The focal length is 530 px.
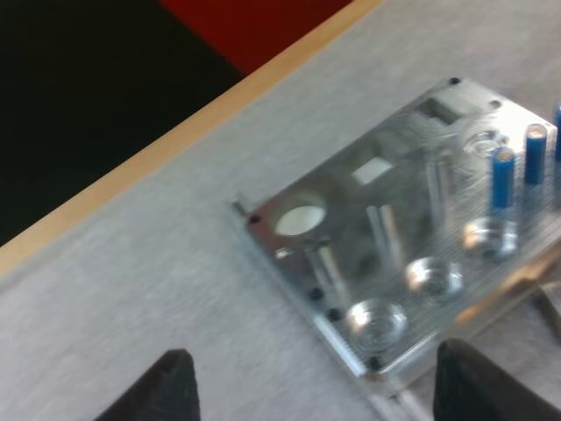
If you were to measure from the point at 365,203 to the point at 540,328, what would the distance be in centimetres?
15.7

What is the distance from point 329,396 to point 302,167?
242 millimetres

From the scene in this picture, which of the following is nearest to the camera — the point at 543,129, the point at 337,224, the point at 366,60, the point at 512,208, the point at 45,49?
the point at 543,129

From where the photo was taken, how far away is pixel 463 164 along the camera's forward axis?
0.425 metres

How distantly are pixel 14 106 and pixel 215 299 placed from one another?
0.565 m

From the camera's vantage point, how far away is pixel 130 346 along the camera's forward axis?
0.481 meters

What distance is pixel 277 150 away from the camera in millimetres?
581

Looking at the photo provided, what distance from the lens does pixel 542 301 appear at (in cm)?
39.1

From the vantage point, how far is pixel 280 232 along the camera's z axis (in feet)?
1.457

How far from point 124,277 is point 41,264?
111 millimetres

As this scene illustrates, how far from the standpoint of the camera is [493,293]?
0.359 meters

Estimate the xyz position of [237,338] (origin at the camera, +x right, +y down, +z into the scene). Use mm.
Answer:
(-46, 100, 455)

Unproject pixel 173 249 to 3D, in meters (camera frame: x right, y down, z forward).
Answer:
(-0.119, 0.029, 0.536)

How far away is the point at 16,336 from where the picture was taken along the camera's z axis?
525 millimetres

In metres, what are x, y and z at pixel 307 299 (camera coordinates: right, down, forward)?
(0.012, 0.058, 0.393)

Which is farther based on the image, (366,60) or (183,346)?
(366,60)

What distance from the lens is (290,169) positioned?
0.558m

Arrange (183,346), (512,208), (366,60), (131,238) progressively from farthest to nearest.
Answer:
(366,60)
(131,238)
(183,346)
(512,208)

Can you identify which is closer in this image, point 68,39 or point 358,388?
point 358,388

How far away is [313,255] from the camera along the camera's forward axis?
37.1cm

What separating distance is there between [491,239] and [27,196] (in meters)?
0.824

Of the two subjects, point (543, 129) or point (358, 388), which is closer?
point (543, 129)

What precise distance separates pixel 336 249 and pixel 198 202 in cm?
20.9
